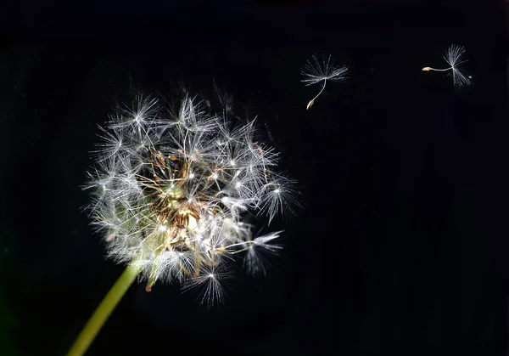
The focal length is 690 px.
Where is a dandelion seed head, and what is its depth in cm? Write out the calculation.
Pixel: (184, 193)
Endpoints: (97, 145), (276, 249)
Span in the image = sqrt((276 - 97)^2 + (249 - 145)^2) = 207 px
Actual span: about 4.3 cm
Distance = focal length * actual span / span in the image = 690 * 4.3 / 207 = 14.3 cm
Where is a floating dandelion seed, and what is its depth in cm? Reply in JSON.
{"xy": [321, 74], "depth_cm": 15.1}
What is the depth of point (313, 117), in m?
0.153
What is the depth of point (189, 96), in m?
0.150
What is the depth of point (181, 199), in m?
0.141
